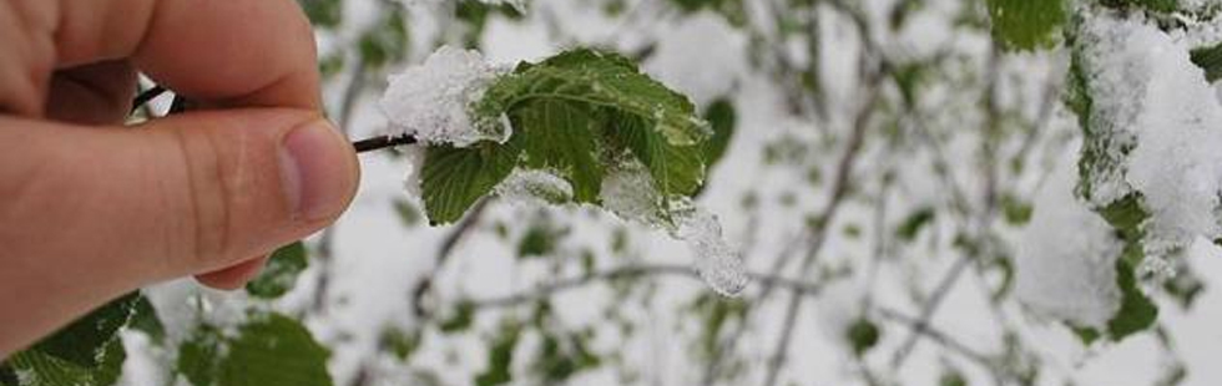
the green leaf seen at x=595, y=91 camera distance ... 53 cm
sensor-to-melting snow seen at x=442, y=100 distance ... 55 cm
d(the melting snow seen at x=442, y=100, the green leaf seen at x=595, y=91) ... 4 cm
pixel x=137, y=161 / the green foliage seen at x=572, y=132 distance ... 12 cm
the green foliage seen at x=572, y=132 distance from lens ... 55 cm
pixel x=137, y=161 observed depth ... 49 cm
